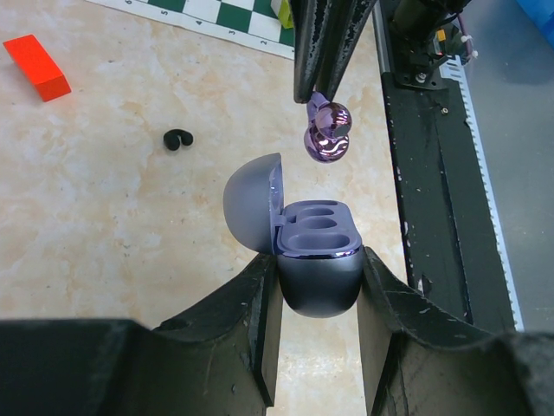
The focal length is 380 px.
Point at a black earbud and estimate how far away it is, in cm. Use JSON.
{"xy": [177, 139], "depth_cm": 35.5}
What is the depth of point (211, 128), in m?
0.377
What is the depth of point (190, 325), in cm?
7.2
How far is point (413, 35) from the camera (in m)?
0.487
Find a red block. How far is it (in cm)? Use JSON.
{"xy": [35, 66], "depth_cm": 32.0}
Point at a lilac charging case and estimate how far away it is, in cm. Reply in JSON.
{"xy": [319, 290], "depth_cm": 10.9}
